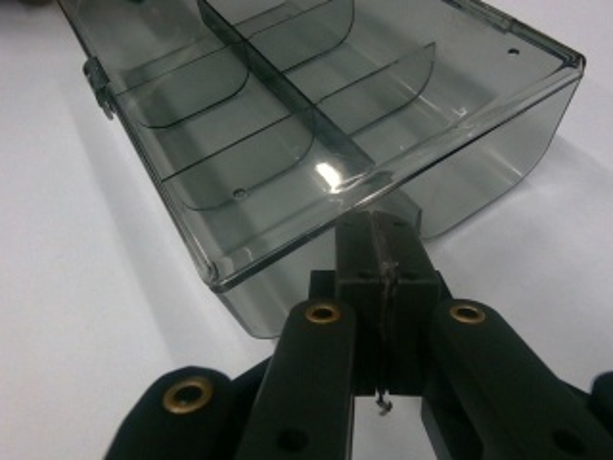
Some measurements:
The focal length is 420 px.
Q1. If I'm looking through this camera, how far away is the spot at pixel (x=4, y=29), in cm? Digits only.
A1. 28.1

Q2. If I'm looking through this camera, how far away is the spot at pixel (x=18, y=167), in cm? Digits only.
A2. 20.1

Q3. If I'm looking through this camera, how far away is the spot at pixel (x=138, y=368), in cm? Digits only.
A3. 13.6

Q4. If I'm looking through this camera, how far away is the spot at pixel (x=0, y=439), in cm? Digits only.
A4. 13.0

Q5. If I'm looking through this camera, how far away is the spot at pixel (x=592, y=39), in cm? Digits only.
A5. 19.6

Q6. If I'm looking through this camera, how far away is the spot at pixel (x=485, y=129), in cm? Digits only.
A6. 11.1

